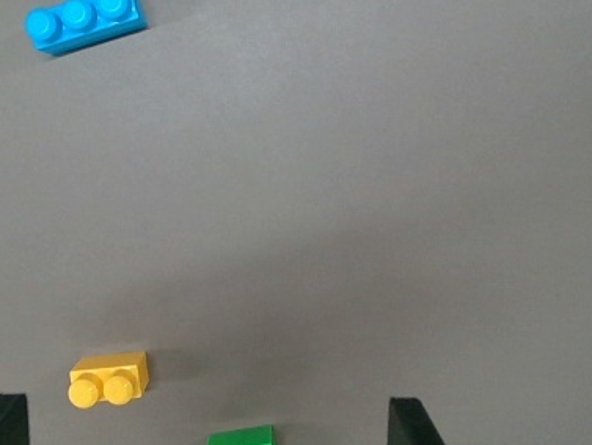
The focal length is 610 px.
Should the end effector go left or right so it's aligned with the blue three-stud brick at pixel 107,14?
Looks like left.
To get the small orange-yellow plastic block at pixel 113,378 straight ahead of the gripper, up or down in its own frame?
In the tool frame, the vertical direction toward the small orange-yellow plastic block at pixel 113,378 is down.
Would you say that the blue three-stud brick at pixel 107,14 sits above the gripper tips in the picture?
Yes.
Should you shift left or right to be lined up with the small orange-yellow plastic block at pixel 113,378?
It's left for the small orange-yellow plastic block at pixel 113,378.
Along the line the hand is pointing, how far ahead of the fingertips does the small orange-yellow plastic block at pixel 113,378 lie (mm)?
Something like 355 mm.
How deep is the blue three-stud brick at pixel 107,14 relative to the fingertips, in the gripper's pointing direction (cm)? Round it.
37 cm forward.
